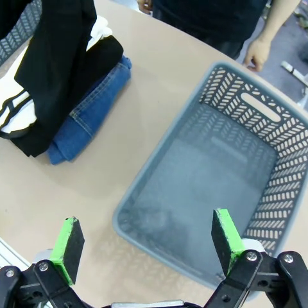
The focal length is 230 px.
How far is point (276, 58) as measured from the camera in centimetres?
167.1

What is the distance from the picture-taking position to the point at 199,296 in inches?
14.16

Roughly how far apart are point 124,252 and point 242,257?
12.57 inches

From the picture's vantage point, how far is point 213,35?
24.13 inches

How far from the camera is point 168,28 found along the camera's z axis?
0.511 m

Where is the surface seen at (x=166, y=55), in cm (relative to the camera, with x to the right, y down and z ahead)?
(2.9, -21.7, 48.7)

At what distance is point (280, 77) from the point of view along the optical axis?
1614mm

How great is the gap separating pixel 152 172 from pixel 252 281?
31.5 centimetres

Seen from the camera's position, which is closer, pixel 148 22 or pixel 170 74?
pixel 170 74

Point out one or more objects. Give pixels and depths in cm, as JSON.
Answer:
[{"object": "jeans", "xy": [90, 108], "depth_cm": 37.1}]

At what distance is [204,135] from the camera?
0.437 meters

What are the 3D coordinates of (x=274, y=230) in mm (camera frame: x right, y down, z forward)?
(182, 115, 308)

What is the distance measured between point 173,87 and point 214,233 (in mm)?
383

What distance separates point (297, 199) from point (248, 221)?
0.124 meters

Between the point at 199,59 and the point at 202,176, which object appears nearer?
the point at 202,176

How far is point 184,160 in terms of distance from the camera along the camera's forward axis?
16.56 inches

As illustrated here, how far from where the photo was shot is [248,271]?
82 millimetres

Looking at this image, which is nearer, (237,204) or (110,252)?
(110,252)
